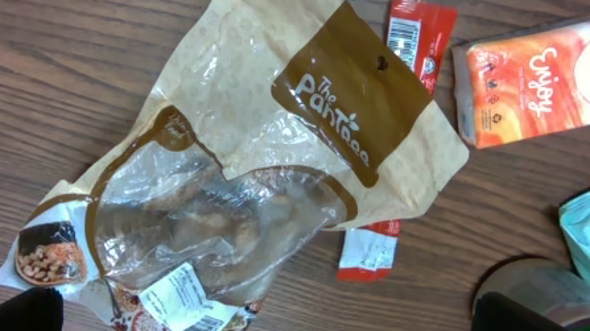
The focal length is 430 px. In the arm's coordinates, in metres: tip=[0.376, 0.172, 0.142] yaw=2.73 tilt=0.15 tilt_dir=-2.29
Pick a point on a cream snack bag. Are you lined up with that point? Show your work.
Cream snack bag: pixel (292, 141)
Where the gripper would land: (259, 159)
Gap right in the image ≈ 0.015 m
Gap up in the image ≈ 0.011 m
Image right, in the arm's axes = (cos(yaw), sin(yaw)) = (cos(2.73), sin(2.73)) = (-0.916, 0.400)
Image up, in the arm's axes = (-sin(yaw), cos(yaw)) = (-0.400, -0.916)
Move = gap right · image right + gap up · image up = 0.015 · (-0.916, 0.400) + 0.011 · (-0.400, -0.916) = (-0.018, -0.004) m
Goal = tip + move = (0.376, 0.172) + (-0.018, -0.004) = (0.358, 0.168) m
Distance to move = √((-0.018)² + (-0.004)²) = 0.018 m
Lined up (within 0.02 m)? 0.018 < 0.02, so yes
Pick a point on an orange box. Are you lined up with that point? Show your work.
Orange box: pixel (541, 77)
Where the gripper would land: (259, 159)
Gap right in the image ≈ 0.133 m
Gap up in the image ≈ 0.040 m
Image right, in the arm's axes = (cos(yaw), sin(yaw)) = (cos(2.73), sin(2.73)) = (-0.916, 0.400)
Image up, in the arm's axes = (-sin(yaw), cos(yaw)) = (-0.400, -0.916)
Move = gap right · image right + gap up · image up = 0.133 · (-0.916, 0.400) + 0.040 · (-0.400, -0.916) = (-0.138, 0.017) m
Goal = tip + move = (0.376, 0.172) + (-0.138, 0.017) = (0.238, 0.189) m
Distance to move = √((-0.138)² + 0.017²) = 0.139 m
Lined up (within 0.02 m)? 0.139 ≥ 0.02, so no
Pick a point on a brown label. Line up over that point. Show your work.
Brown label: pixel (347, 86)
Where the gripper would land: (259, 159)
Gap right in the image ≈ 0.040 m
Gap up in the image ≈ 0.035 m
Image right, in the arm's axes = (cos(yaw), sin(yaw)) = (cos(2.73), sin(2.73)) = (-0.916, 0.400)
Image up, in the arm's axes = (-sin(yaw), cos(yaw)) = (-0.400, -0.916)
Move = gap right · image right + gap up · image up = 0.040 · (-0.916, 0.400) + 0.035 · (-0.400, -0.916) = (-0.051, -0.016) m
Goal = tip + move = (0.376, 0.172) + (-0.051, -0.016) = (0.325, 0.156) m
Distance to move = √((-0.051)² + (-0.016)²) = 0.053 m
Lined up to begin with (within 0.02 m)? 0.053 ≥ 0.02, so no
